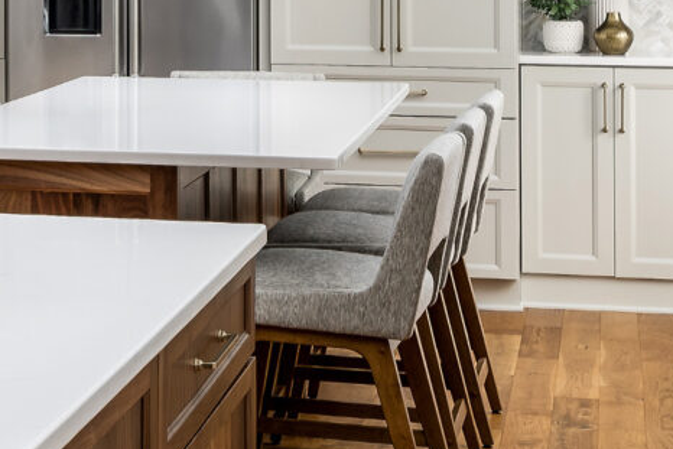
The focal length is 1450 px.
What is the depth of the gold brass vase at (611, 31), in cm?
547.7
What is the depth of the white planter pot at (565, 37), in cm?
557.0
